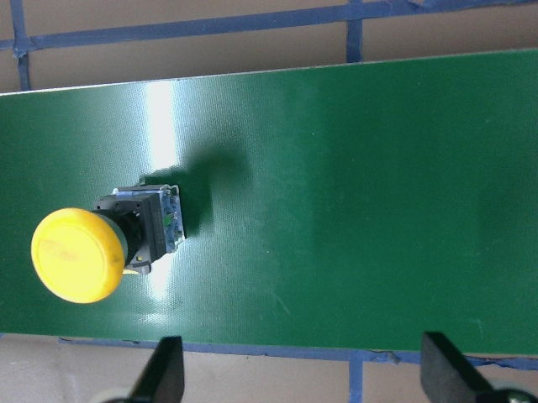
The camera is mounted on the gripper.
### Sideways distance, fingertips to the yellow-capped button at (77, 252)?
Something like 3.6 in to the left.

